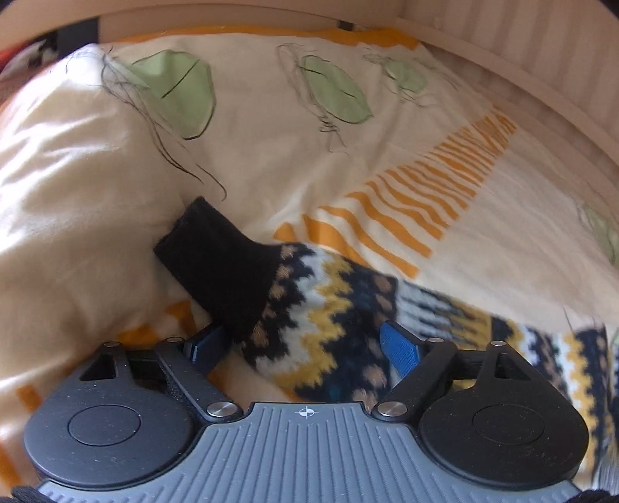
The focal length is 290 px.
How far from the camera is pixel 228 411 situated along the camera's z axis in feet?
0.198

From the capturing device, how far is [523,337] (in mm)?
170

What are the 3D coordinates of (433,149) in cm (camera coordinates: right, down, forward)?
(19.9, -17.5, 39.9)

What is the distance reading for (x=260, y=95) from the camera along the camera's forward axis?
0.862 ft

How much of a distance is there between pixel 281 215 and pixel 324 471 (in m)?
0.178

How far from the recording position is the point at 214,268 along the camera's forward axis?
131 mm

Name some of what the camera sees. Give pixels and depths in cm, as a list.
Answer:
- black cuff (220, 263): 13.5 cm
- cream duvet (271, 154): 25.0 cm

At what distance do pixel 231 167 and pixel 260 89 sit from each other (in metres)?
0.114

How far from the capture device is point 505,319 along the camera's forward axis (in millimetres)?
182

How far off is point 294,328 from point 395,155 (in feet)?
0.992

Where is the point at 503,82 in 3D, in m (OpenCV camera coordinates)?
(0.680, -0.618, 0.682)

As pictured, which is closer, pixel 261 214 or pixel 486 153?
pixel 261 214

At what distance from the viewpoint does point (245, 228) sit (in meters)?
0.190

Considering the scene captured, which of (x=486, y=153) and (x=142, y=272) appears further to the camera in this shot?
(x=486, y=153)

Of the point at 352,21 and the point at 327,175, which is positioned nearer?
the point at 327,175

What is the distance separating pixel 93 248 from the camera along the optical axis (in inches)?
3.34

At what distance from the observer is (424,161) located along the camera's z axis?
361mm

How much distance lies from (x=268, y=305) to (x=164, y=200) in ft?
0.244
